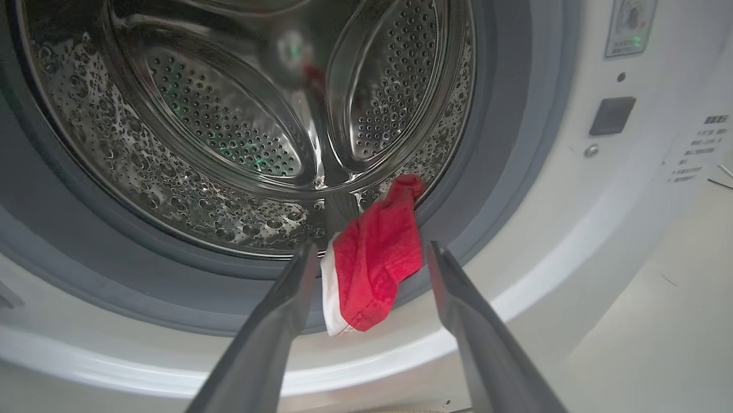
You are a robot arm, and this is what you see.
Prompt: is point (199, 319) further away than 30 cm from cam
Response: No

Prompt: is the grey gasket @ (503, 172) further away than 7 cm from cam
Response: Yes

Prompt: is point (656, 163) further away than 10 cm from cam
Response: Yes

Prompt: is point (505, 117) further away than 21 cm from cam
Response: No

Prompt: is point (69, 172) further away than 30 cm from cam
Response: No

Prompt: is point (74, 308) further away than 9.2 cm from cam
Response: Yes

